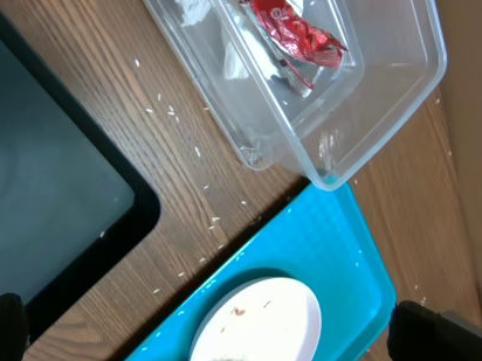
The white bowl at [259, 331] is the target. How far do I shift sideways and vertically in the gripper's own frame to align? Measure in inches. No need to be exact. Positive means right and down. (2, 11)
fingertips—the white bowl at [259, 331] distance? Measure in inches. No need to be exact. 15
